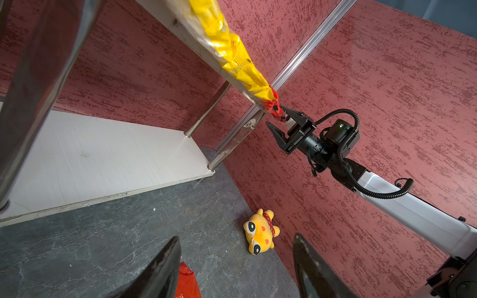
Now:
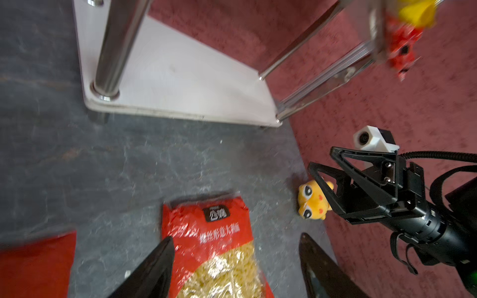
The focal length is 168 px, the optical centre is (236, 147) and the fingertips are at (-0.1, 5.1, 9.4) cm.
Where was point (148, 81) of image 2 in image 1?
[52, 176]
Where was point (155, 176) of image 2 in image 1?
[69, 283]
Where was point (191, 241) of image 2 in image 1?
out of view
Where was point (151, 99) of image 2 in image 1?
[57, 195]
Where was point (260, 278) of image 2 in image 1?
out of view
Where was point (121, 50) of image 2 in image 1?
[9, 165]
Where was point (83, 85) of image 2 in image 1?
out of view
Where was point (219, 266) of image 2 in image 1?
out of view
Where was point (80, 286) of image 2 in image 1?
out of view
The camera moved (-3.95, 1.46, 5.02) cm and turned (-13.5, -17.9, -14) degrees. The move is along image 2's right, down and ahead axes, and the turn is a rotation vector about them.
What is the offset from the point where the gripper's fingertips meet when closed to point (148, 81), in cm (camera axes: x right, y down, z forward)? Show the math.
Match in image 1: (52, 176)
Lens distortion: small, but non-square pixels can throw off triangulation
Depth by eye: about 26.5 cm
Right of the camera: about -14.0 cm
Down from the camera: about -9.9 cm
From the fingertips = (right, down, depth) - fingertips = (-14.0, -9.9, 26.5) - (-0.1, 5.1, 9.4) = (-13.9, -15.0, 17.1) cm
Between the fingers? no
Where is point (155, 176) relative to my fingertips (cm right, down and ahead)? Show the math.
Match in image 1: (69, 283)
Lens distortion: small
Without the rotation = (69, 283) rotated by (13.5, 17.9, 14) degrees = (147, 183)
Disparity in x = 147 - 155 = -8 px, too small to triangulate
Depth by eye: about 28.1 cm
Right of the camera: about -13.7 cm
Down from the camera: about 4.5 cm
From the fingertips = (right, down, depth) - fingertips = (-13.7, 4.5, 28.1) - (-0.1, 5.1, 9.4) = (-13.6, -0.6, 18.7) cm
Between the fingers? no
